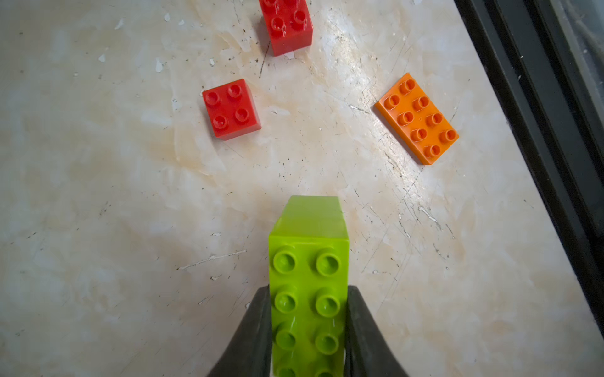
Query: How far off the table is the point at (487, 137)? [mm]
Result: 0 millimeters
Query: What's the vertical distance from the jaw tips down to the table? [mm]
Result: 79 millimeters
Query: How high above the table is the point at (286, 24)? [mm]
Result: 18 millimeters
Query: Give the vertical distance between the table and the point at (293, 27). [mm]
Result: 19 millimeters
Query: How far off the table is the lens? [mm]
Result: 172 millimeters
